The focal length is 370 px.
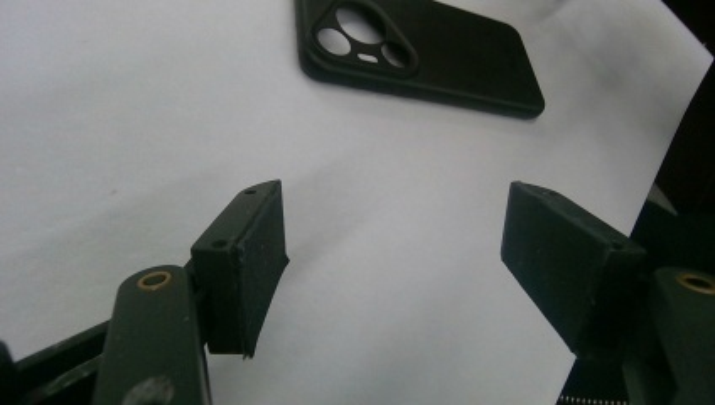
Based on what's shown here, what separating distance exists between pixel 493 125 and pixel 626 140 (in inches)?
5.46

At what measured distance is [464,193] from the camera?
19.4cm

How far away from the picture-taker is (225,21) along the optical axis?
176 millimetres

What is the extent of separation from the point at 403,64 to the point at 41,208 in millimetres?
170

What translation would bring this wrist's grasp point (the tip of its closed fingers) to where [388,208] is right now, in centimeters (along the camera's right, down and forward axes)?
(0.5, 0.1, 6.0)

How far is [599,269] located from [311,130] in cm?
13.1

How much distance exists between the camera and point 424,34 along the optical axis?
0.706ft

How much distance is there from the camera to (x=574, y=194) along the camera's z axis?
0.23 m

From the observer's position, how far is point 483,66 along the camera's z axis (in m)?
0.23

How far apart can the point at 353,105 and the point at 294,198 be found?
62 millimetres

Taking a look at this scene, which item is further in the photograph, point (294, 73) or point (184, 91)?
point (294, 73)

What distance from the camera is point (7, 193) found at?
0.383ft

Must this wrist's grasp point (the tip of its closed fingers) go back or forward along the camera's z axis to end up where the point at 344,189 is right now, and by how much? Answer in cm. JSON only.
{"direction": "forward", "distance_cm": 5.5}

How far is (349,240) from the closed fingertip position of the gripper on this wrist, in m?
0.05

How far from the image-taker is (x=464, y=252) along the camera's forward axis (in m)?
0.18

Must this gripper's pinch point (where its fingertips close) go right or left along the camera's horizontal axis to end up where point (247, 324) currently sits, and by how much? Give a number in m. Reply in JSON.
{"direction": "left", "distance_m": 0.031}

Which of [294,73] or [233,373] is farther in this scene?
[294,73]

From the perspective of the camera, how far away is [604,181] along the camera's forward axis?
0.25 m

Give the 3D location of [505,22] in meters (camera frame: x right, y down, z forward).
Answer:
(0.112, -0.137, 0.278)

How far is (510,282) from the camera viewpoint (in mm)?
184

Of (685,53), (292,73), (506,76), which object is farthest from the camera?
(685,53)

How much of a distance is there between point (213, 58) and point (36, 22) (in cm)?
6.4

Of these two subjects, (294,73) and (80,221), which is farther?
(294,73)

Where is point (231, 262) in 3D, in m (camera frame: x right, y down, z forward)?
(-0.023, 0.011, 0.067)

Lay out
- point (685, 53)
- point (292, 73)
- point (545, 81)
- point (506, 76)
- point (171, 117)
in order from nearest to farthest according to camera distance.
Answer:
point (171, 117)
point (292, 73)
point (506, 76)
point (545, 81)
point (685, 53)

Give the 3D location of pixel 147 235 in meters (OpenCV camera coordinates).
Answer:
(-0.074, 0.011, 0.128)

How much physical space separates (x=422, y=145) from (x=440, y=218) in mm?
41
